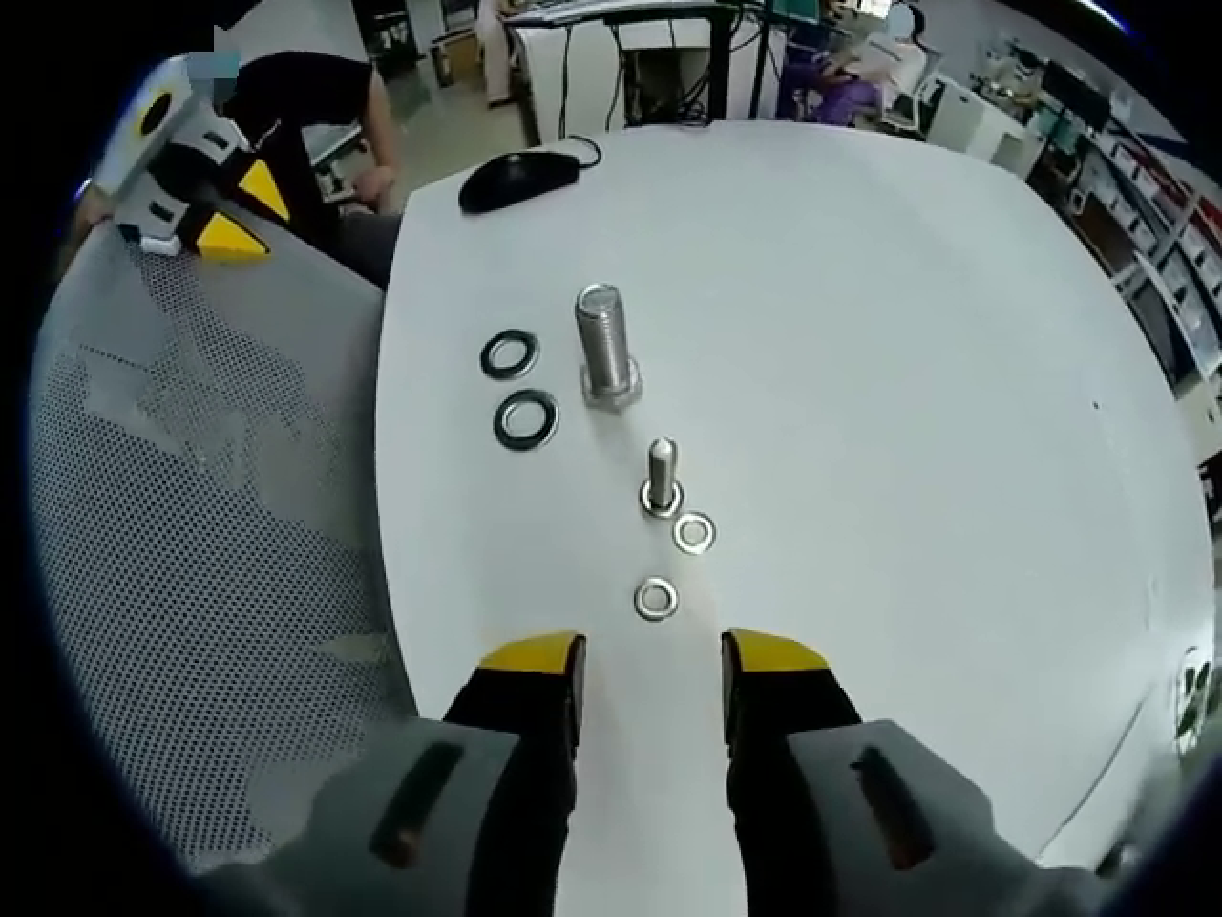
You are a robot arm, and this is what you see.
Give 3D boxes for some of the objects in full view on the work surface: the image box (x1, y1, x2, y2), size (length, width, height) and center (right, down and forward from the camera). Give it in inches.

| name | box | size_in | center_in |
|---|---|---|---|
| large silver bolt | [642, 437, 684, 518] | [0.7, 0.4, 2.4] | [0.8, 0.4, 6.1] |
| large silver bolt | [575, 283, 642, 411] | [1.0, 0.8, 2.7] | [-0.1, -1.8, 6.9] |

